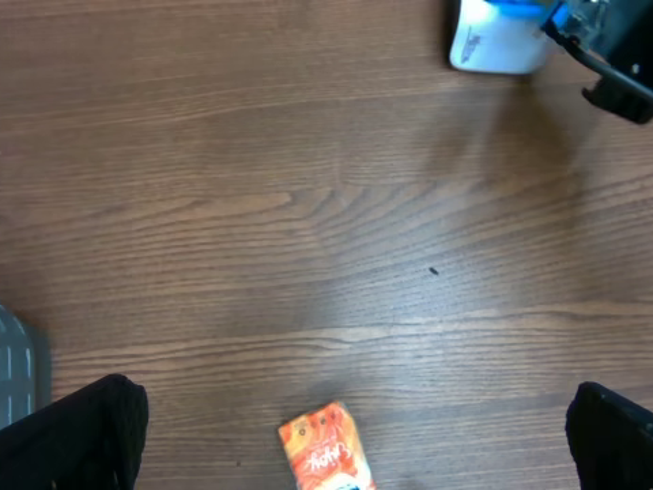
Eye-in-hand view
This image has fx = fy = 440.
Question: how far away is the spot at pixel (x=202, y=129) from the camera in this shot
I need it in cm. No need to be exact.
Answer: 42 cm

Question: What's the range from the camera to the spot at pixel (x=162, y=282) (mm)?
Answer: 383 mm

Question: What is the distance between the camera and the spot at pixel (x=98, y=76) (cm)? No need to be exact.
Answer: 43 cm

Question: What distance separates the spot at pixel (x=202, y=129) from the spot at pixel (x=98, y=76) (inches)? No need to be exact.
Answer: 5 in

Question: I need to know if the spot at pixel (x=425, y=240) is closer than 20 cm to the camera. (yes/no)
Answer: no

